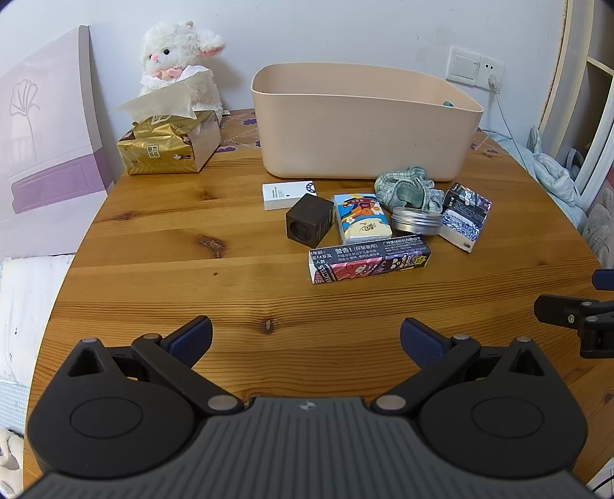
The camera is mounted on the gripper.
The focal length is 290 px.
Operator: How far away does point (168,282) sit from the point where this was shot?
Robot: Around 250 mm
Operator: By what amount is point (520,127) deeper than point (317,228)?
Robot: Around 349 mm
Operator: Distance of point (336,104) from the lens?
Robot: Around 265 mm
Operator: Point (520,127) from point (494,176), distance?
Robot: Around 455 mm
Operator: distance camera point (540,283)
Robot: Around 248 mm
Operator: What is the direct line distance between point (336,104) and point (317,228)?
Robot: Around 131 mm
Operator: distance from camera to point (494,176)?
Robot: Around 392 mm
